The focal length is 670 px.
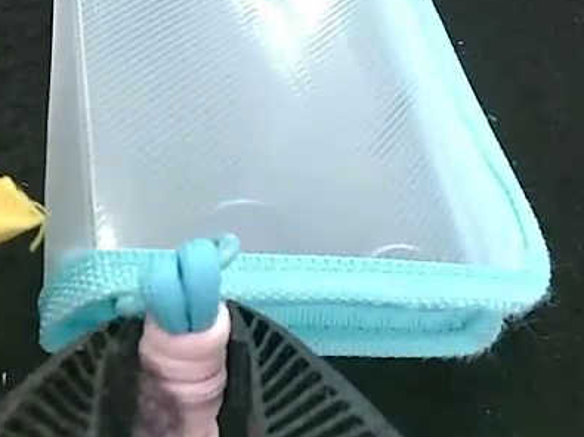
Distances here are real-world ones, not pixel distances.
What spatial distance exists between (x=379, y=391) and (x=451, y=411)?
0.077 ft

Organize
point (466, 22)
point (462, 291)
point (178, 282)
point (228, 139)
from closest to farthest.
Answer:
point (178, 282), point (462, 291), point (228, 139), point (466, 22)

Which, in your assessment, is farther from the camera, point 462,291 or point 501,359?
point 501,359

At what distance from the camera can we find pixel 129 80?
8.51 inches

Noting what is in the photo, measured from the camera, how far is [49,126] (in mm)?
208

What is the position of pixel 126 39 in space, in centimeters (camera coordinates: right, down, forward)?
(-5.6, -6.1, 22.5)

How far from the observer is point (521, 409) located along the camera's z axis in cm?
21.5

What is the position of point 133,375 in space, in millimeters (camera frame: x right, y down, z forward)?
(-26, 26, 108)

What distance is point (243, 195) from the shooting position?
0.677ft

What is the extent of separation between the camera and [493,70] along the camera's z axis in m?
0.274

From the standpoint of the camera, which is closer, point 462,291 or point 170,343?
point 170,343

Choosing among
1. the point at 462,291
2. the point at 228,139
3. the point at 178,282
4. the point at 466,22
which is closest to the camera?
the point at 178,282

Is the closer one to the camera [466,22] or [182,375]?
[182,375]

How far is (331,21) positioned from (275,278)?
0.140m

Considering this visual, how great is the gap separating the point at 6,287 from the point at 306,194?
9.6 centimetres

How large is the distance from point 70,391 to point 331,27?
0.190 meters

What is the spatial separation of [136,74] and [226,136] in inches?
1.44

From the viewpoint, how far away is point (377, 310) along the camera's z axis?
6.45 inches

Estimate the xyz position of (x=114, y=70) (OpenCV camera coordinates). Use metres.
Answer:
(-0.058, -0.049, 0.217)

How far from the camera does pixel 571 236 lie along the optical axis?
0.817 ft

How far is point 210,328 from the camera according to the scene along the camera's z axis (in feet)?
0.343

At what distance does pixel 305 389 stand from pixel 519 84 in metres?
0.209

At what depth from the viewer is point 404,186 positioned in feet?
0.748
